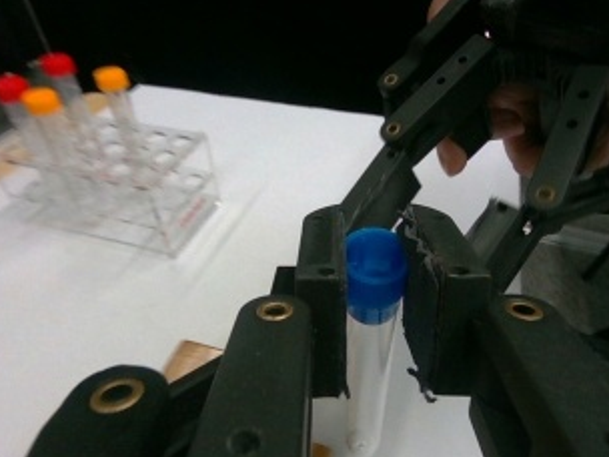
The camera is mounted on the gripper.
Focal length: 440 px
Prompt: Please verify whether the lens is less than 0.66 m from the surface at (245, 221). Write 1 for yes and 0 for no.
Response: 1

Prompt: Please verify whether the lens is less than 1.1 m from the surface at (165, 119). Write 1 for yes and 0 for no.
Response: 1

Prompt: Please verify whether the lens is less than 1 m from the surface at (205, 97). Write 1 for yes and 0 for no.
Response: 1

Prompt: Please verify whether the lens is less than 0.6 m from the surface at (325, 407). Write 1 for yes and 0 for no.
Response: 1

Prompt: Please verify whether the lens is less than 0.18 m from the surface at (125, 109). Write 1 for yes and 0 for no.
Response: 0

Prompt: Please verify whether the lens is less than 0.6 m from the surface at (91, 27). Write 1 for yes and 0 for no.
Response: 0

